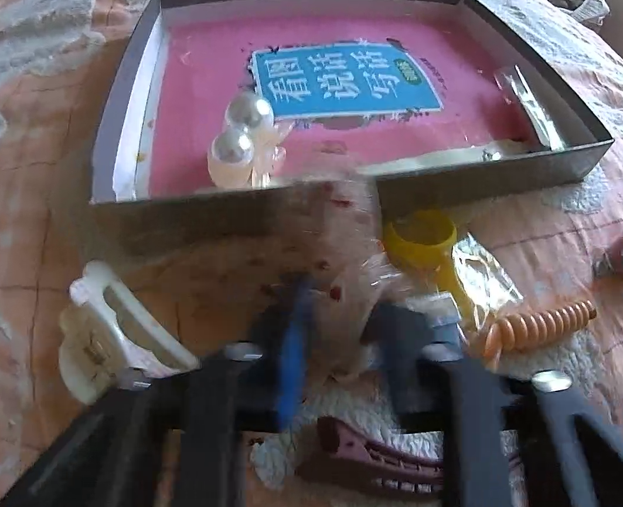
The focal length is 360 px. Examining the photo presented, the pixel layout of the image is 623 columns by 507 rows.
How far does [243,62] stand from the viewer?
228 mm

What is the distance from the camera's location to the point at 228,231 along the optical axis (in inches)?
6.08

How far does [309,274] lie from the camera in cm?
11.1

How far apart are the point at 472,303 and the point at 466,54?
23.6cm

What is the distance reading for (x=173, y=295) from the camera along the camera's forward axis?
15.0 centimetres

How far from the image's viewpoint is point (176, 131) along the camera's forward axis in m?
0.19

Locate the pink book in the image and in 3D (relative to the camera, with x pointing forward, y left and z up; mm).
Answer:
(217, 70), at (222, 68, 124)

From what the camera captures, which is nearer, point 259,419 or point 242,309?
point 259,419

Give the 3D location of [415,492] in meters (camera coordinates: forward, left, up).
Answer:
(0.117, -0.038, -0.098)

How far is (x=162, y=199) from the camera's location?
0.412ft

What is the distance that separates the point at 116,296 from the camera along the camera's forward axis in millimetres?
126

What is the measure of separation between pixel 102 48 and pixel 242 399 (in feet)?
0.98

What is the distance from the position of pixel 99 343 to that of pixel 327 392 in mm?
88

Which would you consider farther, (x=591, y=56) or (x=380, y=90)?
(x=591, y=56)

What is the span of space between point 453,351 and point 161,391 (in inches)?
2.63

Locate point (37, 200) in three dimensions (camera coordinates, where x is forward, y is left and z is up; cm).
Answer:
(16.1, 15.8, 2.2)

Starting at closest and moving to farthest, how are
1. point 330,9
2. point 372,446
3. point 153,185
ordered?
point 372,446, point 153,185, point 330,9

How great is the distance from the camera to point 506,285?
0.16 meters
